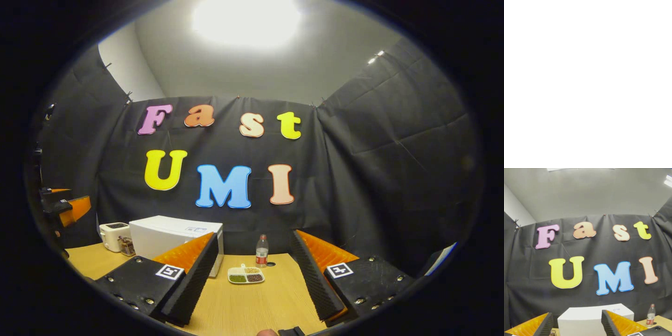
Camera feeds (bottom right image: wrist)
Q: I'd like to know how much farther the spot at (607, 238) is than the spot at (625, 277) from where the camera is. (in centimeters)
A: 23.5
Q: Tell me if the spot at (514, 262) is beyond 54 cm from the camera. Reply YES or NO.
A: YES
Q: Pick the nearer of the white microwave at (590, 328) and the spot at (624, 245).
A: white microwave at (590, 328)
